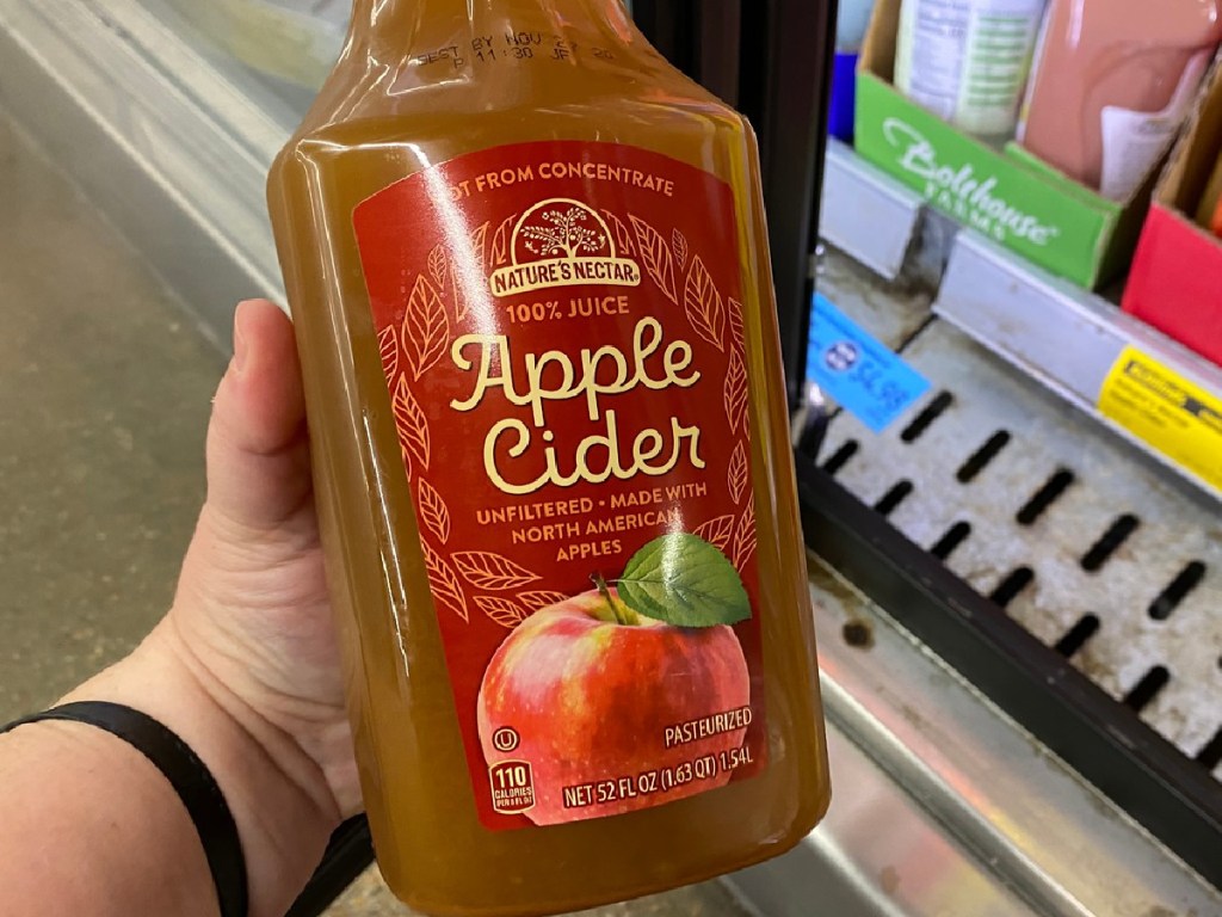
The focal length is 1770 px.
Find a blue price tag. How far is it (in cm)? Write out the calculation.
Position in the image: (859, 369)
Endpoints: (812, 315), (902, 412)
Size in the image = √((902 − 812)² + (412 − 315)²) = 132 px
Real size ≈ 4.7 cm
Distance from the camera = focal length × real size ÷ size in the image = 1770 × 4.7 ÷ 132 = 63.0 cm
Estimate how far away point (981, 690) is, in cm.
55.3
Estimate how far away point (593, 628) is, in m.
0.38
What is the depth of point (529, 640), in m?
0.38
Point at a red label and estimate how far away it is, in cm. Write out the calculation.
Position in the image: (579, 469)
Endpoints: (530, 147), (623, 807)
Size in the image = √((623 − 530)² + (807 − 147)²) = 667 px
Real size ≈ 14.4 cm
Distance from the camera = focal length × real size ÷ size in the image = 1770 × 14.4 ÷ 667 = 38.2 cm
